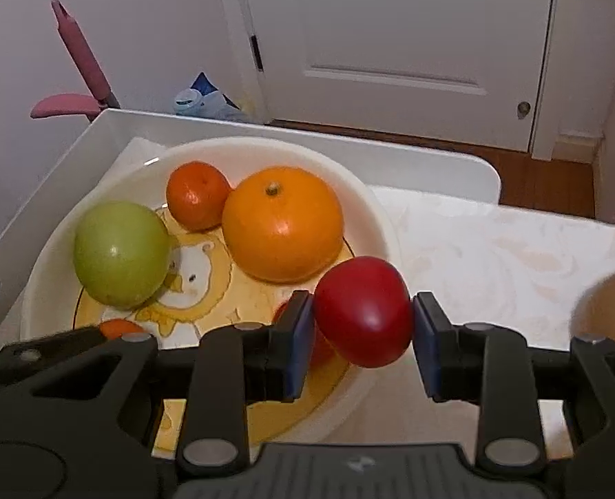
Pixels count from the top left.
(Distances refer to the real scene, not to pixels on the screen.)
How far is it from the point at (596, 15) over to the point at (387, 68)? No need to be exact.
about 54 cm
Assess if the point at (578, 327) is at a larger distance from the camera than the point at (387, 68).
no
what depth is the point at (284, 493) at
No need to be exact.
about 5 cm
